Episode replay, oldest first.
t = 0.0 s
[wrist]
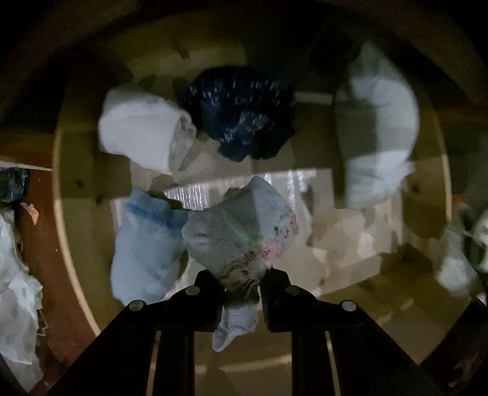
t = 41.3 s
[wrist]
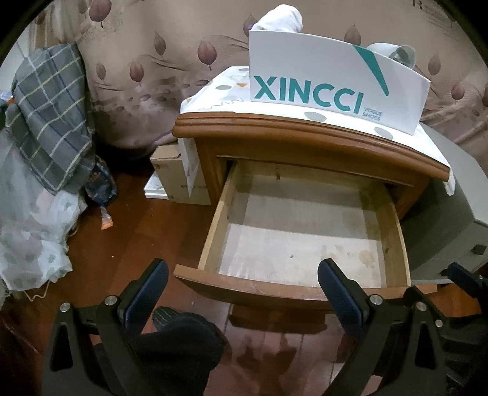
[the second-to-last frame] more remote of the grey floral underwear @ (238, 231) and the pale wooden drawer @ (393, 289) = the pale wooden drawer
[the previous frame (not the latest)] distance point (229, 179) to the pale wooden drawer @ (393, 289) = 10 inches
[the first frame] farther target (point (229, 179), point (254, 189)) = point (229, 179)
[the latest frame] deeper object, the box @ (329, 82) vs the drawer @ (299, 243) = the drawer
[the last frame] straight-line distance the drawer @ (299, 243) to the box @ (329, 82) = 11 inches
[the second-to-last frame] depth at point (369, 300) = 7 inches
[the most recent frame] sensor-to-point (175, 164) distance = 23 inches
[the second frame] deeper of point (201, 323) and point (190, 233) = point (190, 233)
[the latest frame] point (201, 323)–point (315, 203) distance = 15 inches
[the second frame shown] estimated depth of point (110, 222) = 28 inches
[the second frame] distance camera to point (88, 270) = 22 inches
